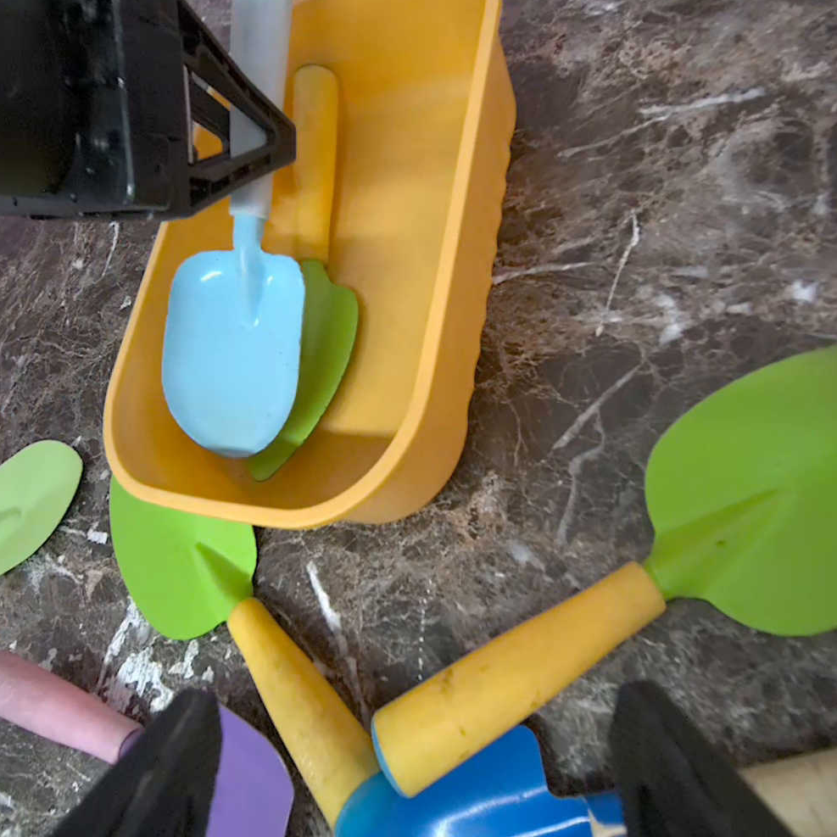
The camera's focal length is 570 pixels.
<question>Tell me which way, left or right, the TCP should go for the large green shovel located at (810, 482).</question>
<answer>right</answer>
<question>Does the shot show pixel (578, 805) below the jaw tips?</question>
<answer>yes</answer>
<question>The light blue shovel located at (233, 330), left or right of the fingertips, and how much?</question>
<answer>3.1 inches left</answer>
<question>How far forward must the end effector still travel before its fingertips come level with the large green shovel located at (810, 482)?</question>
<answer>around 3.5 inches</answer>
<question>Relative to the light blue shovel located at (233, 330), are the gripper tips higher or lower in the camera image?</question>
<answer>lower</answer>
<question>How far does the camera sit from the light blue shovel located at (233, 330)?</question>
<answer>around 10.0 inches</answer>
